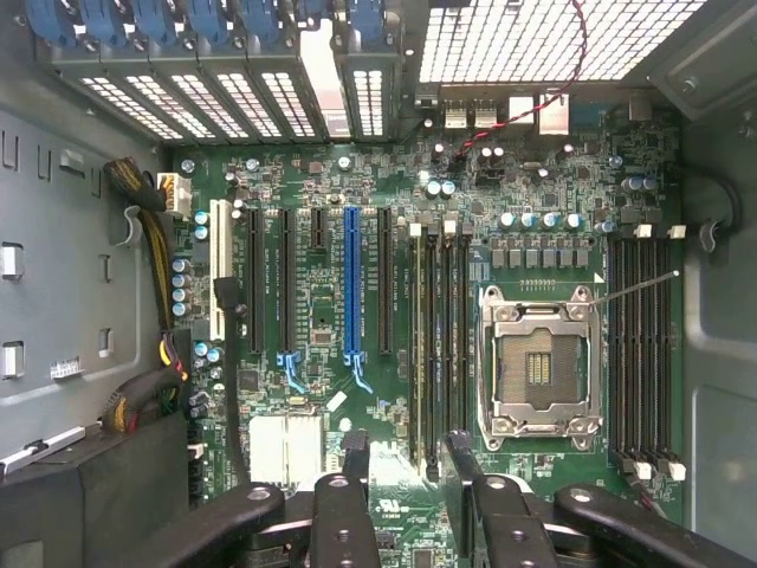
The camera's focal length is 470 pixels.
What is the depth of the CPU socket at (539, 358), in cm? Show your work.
Real size ≈ 8.3 cm
Endpoints: (539, 302), (539, 437)
Apparent size = 437 − 302 = 135 px
Depth = focal length × real size / apparent size = 470 × 8.3 / 135 = 28.9 cm
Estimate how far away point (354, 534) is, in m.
0.082
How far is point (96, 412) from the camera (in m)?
0.230
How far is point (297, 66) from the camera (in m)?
0.195
